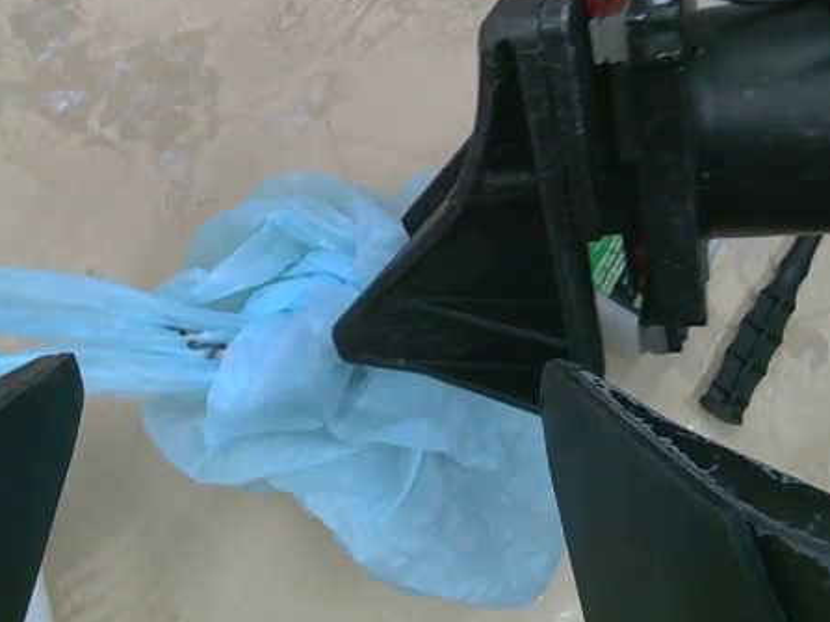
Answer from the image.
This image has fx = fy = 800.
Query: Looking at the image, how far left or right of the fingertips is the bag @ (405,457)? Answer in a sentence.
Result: For the fingers to line up with the bag, the hand should shift 3 centimetres right.
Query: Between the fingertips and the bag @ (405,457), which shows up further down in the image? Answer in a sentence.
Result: In the image, the bag @ (405,457) appears further down.
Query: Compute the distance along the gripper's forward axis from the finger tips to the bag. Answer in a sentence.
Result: Looking down the gripper's axis, the fingertips are behind the bag by 4 centimetres.
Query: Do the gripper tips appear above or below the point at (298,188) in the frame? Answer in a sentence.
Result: The gripper tips appear below the point at (298,188) in the frame.
